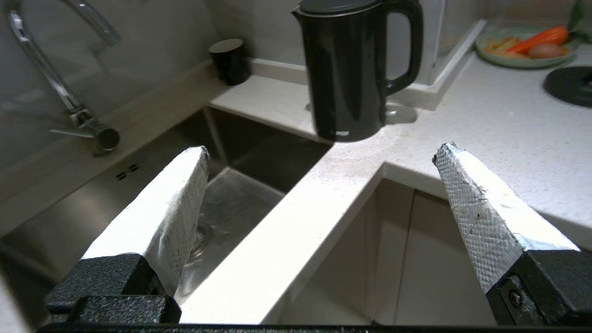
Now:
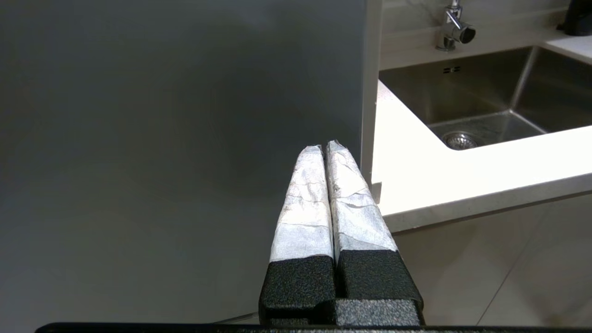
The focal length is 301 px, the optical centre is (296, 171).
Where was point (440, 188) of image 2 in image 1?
[309, 226]
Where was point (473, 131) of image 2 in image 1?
hidden
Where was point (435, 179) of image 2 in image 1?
[308, 214]
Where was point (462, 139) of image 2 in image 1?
hidden
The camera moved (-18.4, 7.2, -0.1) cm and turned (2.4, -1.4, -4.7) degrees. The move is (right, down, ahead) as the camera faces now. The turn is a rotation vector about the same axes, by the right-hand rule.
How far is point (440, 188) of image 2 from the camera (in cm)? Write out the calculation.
Match in image 1: (309, 226)
Lens distortion: small
With the camera's turn undone = (309, 226) rotated by (-2.4, 1.4, 4.7) degrees = (311, 240)
Shift in x = 311 - 440 = -129 px
Pixels from centre = 311 - 296 = 15 px
Depth = (focal length * move right - pixels from centre * move ahead) / shift = (301 * (-18.4) - 15 * (-0.1)) / (-129) = (-5538.4 - (-1.5)) / (-129) = -5536.9 / (-129) = 42.9 cm
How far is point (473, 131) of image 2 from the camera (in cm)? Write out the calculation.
Match in image 1: hidden, so can't triangulate
Depth ≈ 89.2 cm
